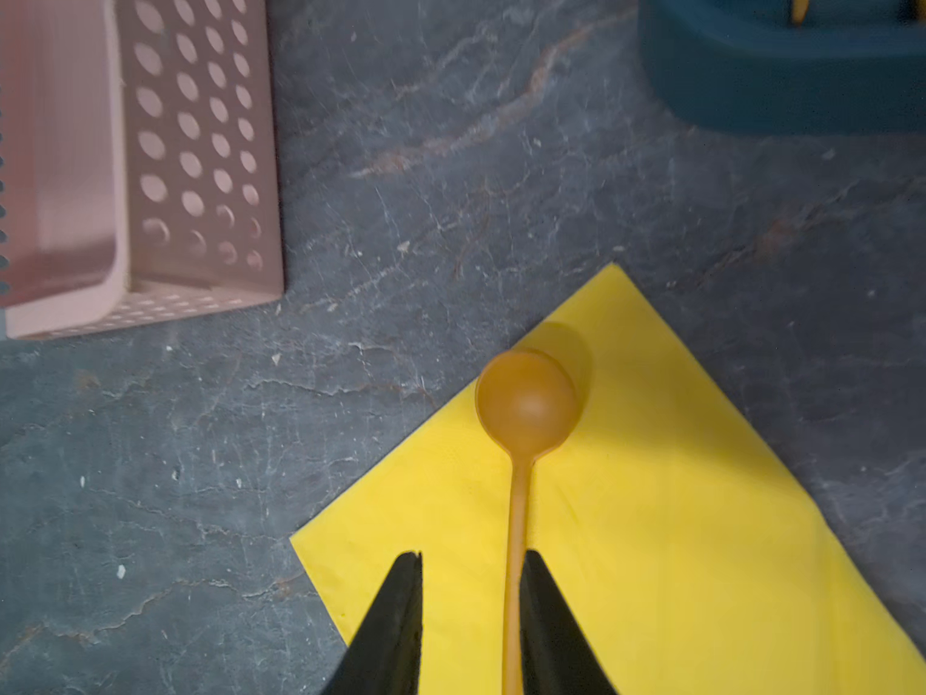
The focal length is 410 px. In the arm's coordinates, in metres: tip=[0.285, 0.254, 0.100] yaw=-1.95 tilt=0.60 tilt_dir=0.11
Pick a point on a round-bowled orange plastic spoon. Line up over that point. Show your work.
Round-bowled orange plastic spoon: at (527, 398)
Going straight down, the gripper lands at: (525, 488)
Error right in the image ≈ 0.003 m
Error up in the image ≈ 0.036 m
Image right, in the arm's axes = (cos(yaw), sin(yaw)) = (cos(-1.95), sin(-1.95)) = (-0.370, -0.929)
Image up, in the arm's axes = (-sin(yaw), cos(yaw)) = (0.929, -0.370)
Move = error right * image right + error up * image up = 0.003 * (-0.370, -0.929) + 0.036 * (0.929, -0.370) = (0.032, -0.016) m
Goal = tip + move = (0.285, 0.254) + (0.032, -0.016) = (0.317, 0.238) m
Length of the move = sqrt(0.032^2 + (-0.016)^2) = 0.036 m
Lined up to begin with (within 0.02 m)? 0.036 >= 0.02, so no
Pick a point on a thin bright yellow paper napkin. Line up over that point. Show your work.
Thin bright yellow paper napkin: at (737, 626)
Going straight down, the gripper lands at: (525, 488)
Error right in the image ≈ 0.078 m
Error up in the image ≈ -0.044 m
Image right, in the arm's axes = (cos(yaw), sin(yaw)) = (cos(-1.95), sin(-1.95)) = (-0.370, -0.929)
Image up, in the arm's axes = (-sin(yaw), cos(yaw)) = (0.929, -0.370)
Move = error right * image right + error up * image up = 0.078 * (-0.370, -0.929) + (-0.044) * (0.929, -0.370) = (-0.070, -0.056) m
Goal = tip + move = (0.285, 0.254) + (-0.070, -0.056) = (0.215, 0.198) m
Length of the move = sqrt((-0.070)^2 + (-0.056)^2) = 0.090 m
Lined up to begin with (within 0.02 m)? 0.090 >= 0.02, so no
